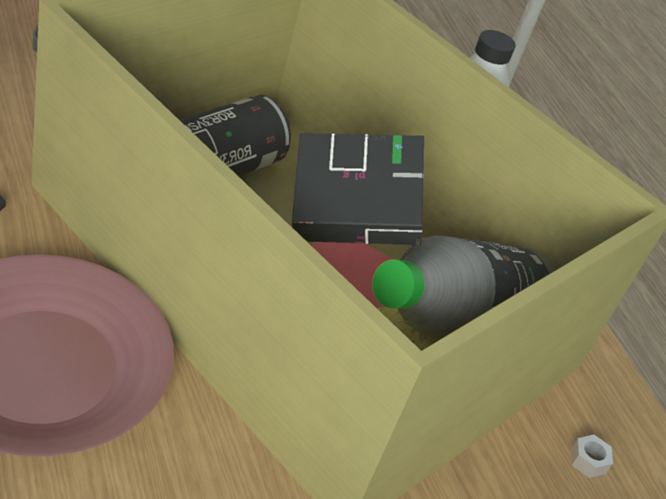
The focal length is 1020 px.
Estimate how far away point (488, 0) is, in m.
3.058
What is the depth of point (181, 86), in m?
0.850
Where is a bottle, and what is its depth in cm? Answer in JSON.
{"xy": [454, 281], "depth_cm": 64.3}
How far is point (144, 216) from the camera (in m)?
0.699
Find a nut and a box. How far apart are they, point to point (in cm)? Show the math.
Nut: at (595, 450), depth ≈ 74.4 cm
Box: at (359, 189), depth ≈ 66.0 cm
Gap in the image plane ≈ 25.6 cm
Depth gap = 74.4 − 66.0 = 8.4 cm
Straight-line distance = √(gap in the image plane² + depth gap²) = √(25.6² + 8.4²) = 26.9 cm
